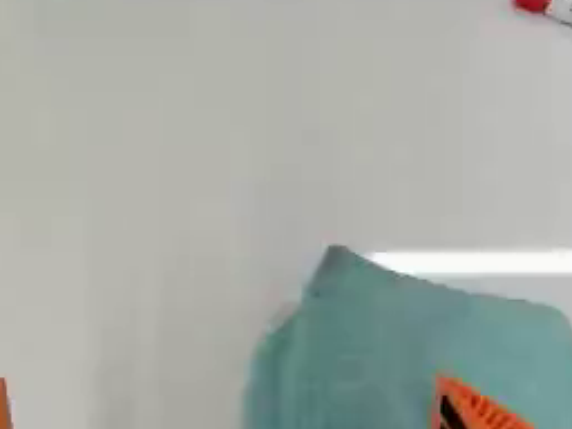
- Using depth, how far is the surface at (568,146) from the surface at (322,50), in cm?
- Roughly 18.9 cm in a straight line.
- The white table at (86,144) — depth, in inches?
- Maybe 14.6 in.
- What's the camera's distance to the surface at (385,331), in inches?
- Roughly 11.6 in from the viewpoint.
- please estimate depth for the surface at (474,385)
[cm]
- The depth is 29.6 cm.
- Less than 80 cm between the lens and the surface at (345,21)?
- yes
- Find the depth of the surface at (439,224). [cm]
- Roughly 36.9 cm from the viewpoint.
